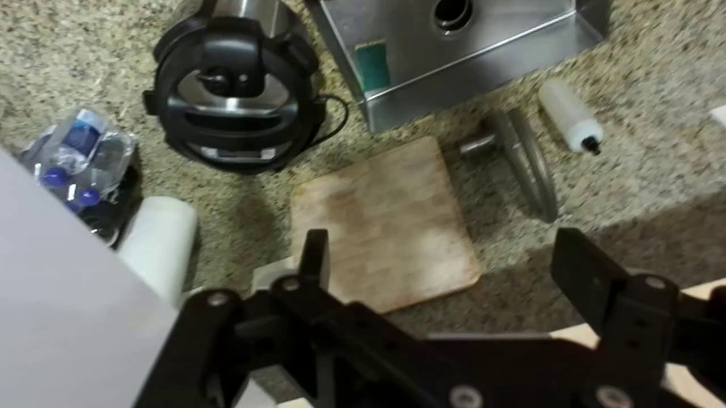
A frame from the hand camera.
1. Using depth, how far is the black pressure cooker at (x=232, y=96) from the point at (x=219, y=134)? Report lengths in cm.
5.5 cm.
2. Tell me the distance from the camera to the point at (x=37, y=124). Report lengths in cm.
85.5 cm.
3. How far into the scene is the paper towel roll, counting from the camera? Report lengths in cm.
96.7 cm.
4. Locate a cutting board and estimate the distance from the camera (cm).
(x=380, y=215), 91.1 cm
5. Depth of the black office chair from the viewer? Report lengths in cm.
Not in view.
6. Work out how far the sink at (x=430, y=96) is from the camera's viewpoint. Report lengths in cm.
98.1 cm.
